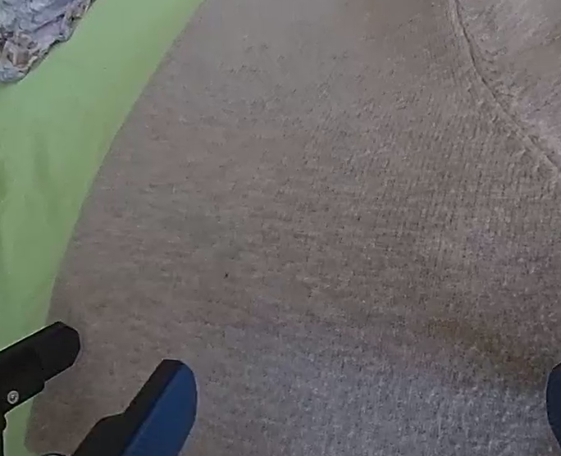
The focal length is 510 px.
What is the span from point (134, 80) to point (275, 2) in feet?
0.580

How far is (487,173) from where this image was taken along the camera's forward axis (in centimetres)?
14.4

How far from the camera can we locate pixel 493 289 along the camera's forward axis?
0.426 feet

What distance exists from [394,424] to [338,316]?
0.117 feet

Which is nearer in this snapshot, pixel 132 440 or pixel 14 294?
pixel 132 440

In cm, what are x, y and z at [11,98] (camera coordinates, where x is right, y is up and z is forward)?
(-28.7, 13.3, 47.4)

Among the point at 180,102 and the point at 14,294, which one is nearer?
the point at 180,102

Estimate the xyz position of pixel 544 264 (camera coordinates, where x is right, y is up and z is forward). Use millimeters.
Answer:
(71, -10, 125)

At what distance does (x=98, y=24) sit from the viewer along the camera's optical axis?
1.571 feet

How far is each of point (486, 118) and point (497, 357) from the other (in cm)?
7.8

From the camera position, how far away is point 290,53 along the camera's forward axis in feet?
0.723

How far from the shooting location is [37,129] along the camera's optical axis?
16.37 inches

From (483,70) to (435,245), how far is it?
0.073 metres

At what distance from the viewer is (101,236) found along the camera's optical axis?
0.661 ft

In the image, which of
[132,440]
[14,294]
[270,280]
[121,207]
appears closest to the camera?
[132,440]

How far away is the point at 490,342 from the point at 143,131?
170 mm

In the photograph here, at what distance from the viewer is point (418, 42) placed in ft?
0.631

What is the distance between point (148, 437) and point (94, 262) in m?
0.118

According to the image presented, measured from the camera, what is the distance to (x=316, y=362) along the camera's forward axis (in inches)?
5.76

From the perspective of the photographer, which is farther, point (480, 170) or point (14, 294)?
point (14, 294)

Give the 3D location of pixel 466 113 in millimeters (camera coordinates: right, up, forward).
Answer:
(61, 39, 160)

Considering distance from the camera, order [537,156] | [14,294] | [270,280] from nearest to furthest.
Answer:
[537,156] < [270,280] < [14,294]

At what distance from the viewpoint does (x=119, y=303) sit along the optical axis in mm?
184
